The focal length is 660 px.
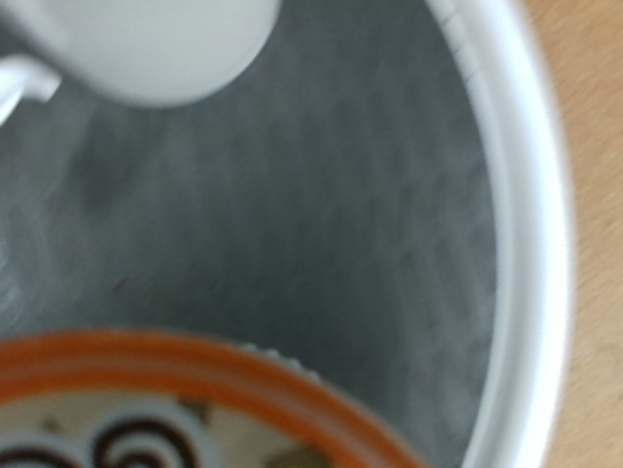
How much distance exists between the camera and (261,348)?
17.7 centimetres

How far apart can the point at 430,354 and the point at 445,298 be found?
1.6 cm

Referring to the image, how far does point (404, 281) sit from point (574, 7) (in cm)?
27.0

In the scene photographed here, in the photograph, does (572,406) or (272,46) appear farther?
(572,406)

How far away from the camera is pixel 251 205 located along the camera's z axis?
180 mm

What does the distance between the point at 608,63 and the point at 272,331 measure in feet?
0.953

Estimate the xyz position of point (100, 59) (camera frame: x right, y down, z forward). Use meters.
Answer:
(-0.055, -0.045, 0.174)

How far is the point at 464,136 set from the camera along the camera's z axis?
18.2 centimetres

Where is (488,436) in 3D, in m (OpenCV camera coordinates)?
(0.046, 0.053, 0.172)

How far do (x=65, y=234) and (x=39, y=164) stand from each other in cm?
1.9

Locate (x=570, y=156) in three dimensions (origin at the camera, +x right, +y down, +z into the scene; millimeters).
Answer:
(144, -43, 365)

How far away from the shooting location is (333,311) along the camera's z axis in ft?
0.587

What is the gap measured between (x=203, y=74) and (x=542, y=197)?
9.5 centimetres

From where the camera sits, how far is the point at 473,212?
0.181 m

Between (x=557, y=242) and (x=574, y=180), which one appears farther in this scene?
(x=574, y=180)

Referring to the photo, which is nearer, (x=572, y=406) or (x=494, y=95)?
(x=494, y=95)

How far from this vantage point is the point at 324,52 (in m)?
0.183

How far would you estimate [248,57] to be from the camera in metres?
0.180

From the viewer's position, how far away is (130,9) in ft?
0.562

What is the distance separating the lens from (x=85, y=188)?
0.582 feet

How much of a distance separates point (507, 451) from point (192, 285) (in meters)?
0.092
